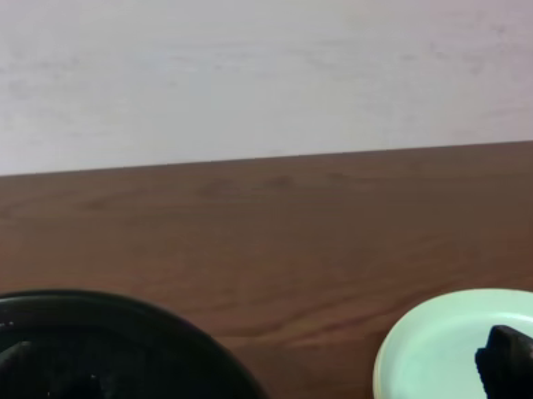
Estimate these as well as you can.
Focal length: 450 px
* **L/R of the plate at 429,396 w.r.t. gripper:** right
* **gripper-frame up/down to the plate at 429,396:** 154 mm down
